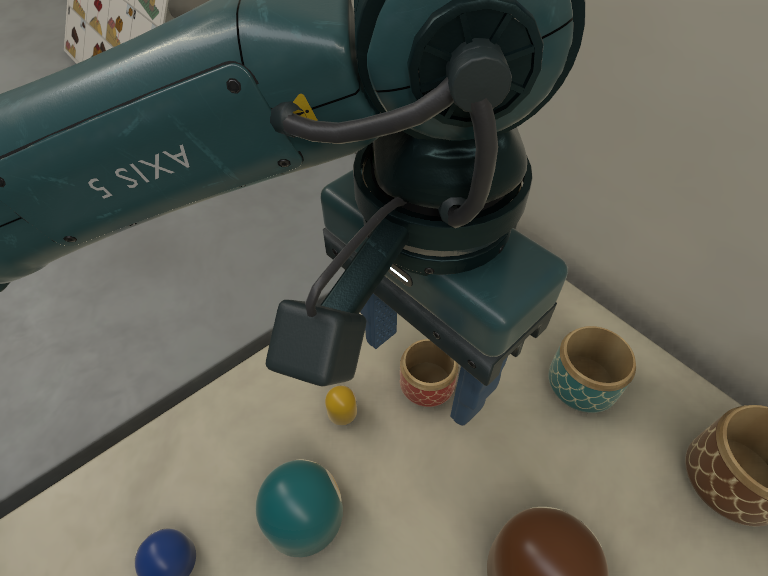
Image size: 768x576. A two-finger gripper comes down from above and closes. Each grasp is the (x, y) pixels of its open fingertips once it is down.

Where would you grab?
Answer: [[249, 535], [346, 477]]

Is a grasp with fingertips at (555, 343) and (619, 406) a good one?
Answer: Yes

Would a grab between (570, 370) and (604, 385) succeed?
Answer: No

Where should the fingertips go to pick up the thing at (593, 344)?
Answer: [[548, 348], [632, 397]]

